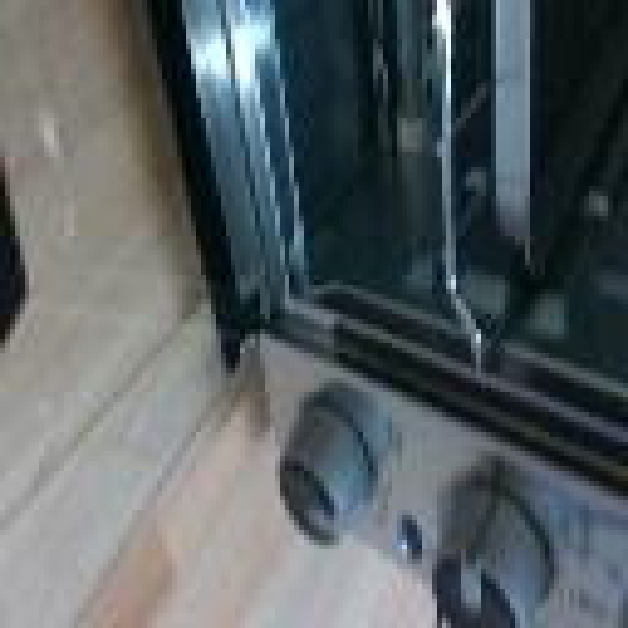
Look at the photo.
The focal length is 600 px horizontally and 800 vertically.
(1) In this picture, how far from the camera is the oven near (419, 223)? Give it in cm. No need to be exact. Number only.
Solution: 24
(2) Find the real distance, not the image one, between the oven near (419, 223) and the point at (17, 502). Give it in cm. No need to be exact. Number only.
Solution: 16
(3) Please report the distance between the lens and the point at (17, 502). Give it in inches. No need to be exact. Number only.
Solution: 7
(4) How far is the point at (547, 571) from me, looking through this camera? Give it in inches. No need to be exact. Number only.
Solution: 7
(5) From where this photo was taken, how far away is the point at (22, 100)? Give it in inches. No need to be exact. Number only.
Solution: 7
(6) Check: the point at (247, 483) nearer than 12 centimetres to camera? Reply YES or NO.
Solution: NO
